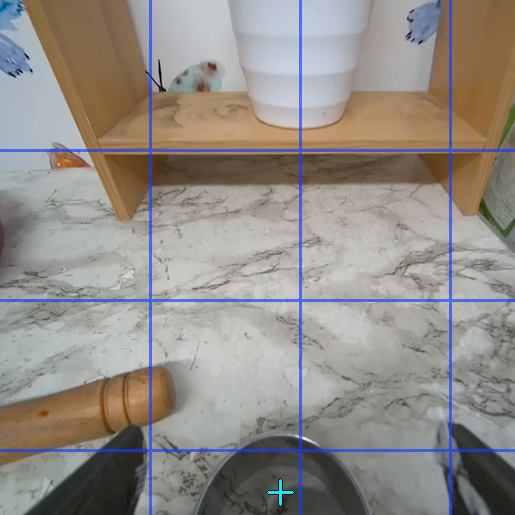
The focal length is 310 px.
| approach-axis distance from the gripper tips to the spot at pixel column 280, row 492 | 2.7 cm |
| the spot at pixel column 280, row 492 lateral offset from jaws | left: 0.3 cm |
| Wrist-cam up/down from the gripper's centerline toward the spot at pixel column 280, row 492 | down |
